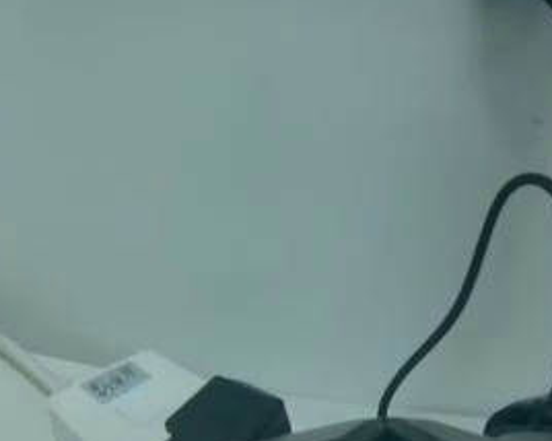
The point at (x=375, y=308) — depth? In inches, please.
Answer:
7.2 in
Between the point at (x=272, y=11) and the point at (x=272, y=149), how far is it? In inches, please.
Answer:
3.1 in
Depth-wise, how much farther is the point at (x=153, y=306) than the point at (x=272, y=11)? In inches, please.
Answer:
1.1 in
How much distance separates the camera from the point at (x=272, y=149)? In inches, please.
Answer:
7.0 in
